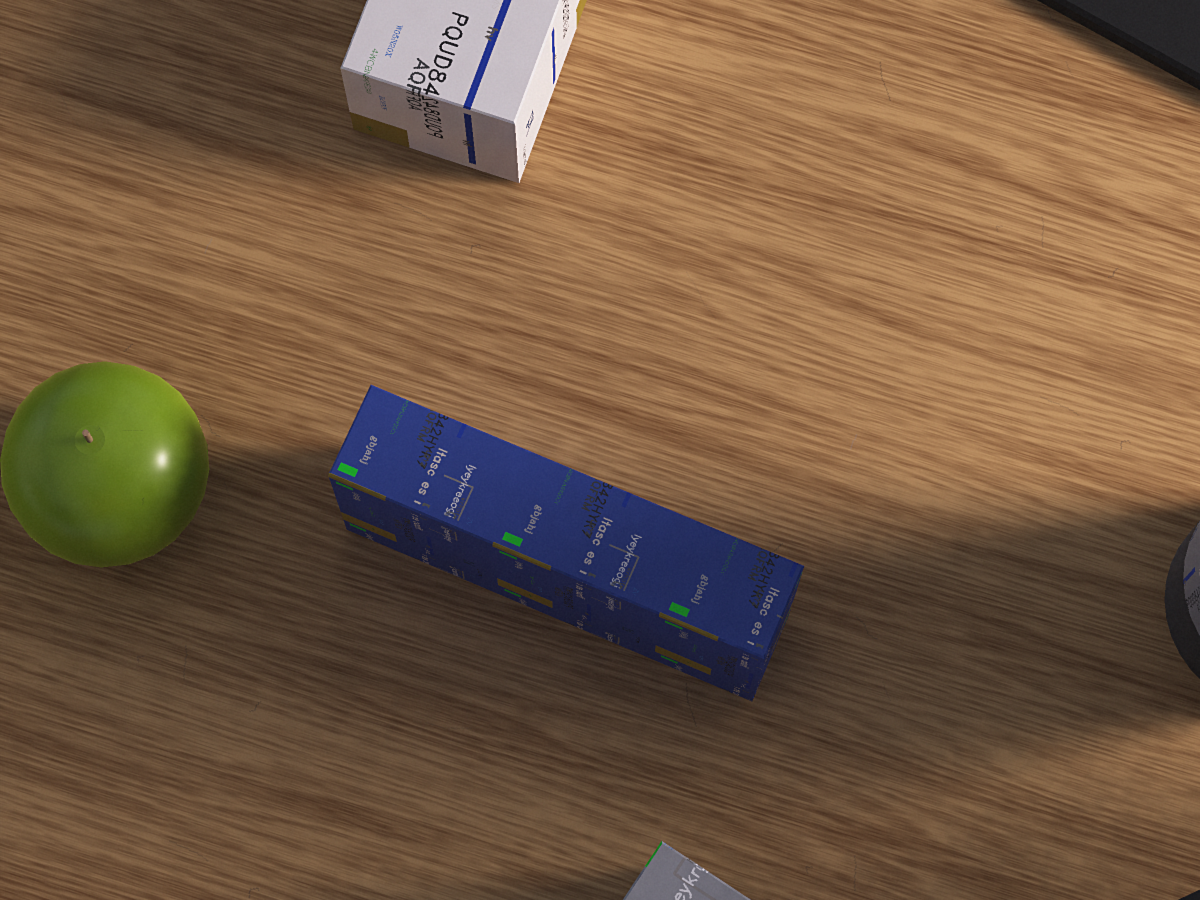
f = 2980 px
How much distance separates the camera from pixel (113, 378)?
45.6 inches
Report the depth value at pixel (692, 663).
46.1 inches
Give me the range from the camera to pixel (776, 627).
43.7 inches
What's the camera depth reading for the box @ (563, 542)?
44.0 inches
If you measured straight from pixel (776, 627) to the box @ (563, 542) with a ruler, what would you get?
3.4 inches
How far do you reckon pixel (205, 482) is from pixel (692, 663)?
8.1 inches
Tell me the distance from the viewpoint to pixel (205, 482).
46.4 inches
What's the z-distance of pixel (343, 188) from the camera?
49.2 inches
